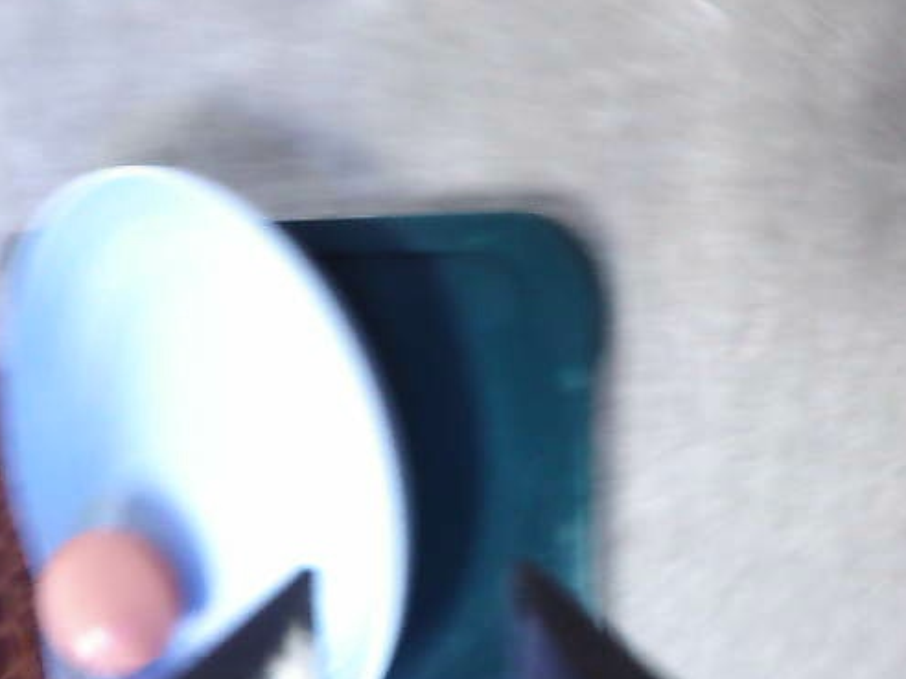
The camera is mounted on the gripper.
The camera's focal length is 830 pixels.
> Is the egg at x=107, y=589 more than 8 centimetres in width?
no
